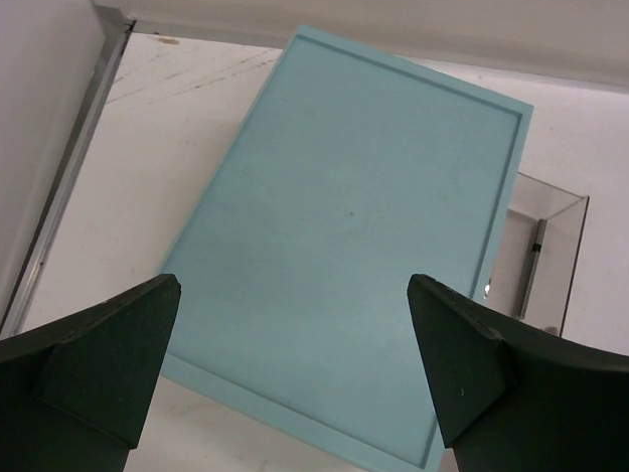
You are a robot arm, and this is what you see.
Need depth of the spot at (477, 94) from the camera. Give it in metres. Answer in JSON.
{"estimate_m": 0.349}
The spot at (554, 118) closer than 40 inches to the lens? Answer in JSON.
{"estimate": true}
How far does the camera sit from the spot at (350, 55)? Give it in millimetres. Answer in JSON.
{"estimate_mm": 360}
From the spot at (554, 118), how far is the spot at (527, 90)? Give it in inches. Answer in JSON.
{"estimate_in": 2.2}
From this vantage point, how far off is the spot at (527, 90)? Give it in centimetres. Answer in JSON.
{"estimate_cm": 56.6}
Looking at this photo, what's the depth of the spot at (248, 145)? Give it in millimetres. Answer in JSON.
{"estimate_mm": 326}
